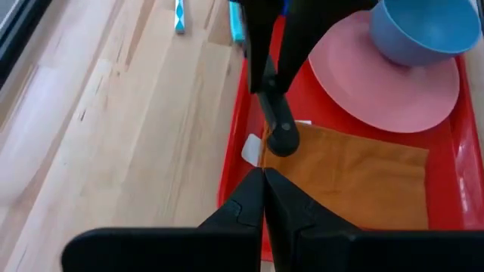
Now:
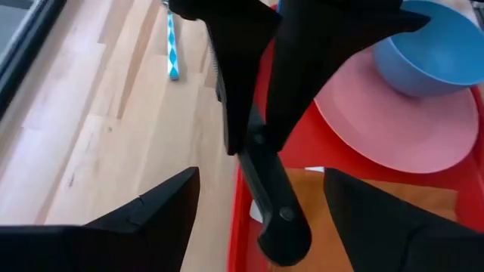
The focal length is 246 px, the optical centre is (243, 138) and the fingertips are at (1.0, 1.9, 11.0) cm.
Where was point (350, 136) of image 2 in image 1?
[340, 97]
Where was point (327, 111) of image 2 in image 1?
[321, 73]
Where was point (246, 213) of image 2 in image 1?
[238, 152]
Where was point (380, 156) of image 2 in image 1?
[365, 115]
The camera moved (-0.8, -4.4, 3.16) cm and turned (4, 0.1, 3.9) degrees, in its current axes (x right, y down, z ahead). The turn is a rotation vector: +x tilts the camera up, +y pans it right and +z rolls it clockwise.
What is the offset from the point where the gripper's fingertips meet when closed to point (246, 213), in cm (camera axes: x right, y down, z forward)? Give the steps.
In image 1: (238, 152)
Lens distortion: small
Without the rotation = (238, 152) rotated by (-4, -0.1, -3.9) degrees = (239, 170)
Shift in y = 170 - 213 = -43 px
Pixels from centre = 170 - 138 = 32 px
Depth = (focal length * move down - pixels from centre * move ahead) / shift = (246 * (-4.4) - 32 * 3.16) / (-43) = (-1082.4 - 101.12) / (-43) = -1183.52 / (-43) = 27.5 cm
Right of the camera = (x - centre x) * depth / focal length = (246 - 243) * 27.5 / 246 = 0.3 cm
Down from the camera = (y - centre y) * depth / focal length = (213 - 138) * 27.5 / 246 = 8.4 cm
Offset = (right, down, depth) - fingertips = (0.3, 8.4, 27.5) - (1.0, 1.9, 11.0) = (-0.7, 6.5, 16.5) cm
Between the fingers? no
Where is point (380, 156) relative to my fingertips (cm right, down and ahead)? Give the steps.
In image 1: (365, 115)
Lens distortion: small
Without the rotation = (365, 115) rotated by (-4, -0.1, -3.9) degrees = (363, 124)
Shift in y = 124 - 156 = -32 px
Pixels from centre = 124 - 138 = -14 px
Depth = (focal length * move down - pixels from centre * move ahead) / shift = (246 * (-4.4) - (-14) * 3.16) / (-32) = (-1082.4 - (-44.24)) / (-32) = -1038.16 / (-32) = 32.4 cm
Right of the camera: about 18.2 cm
Down from the camera: about 2.4 cm
Offset = (right, down, depth) - fingertips = (18.2, 2.4, 32.4) - (1.0, 1.9, 11.0) = (17.2, 0.5, 21.4) cm
Between the fingers? no
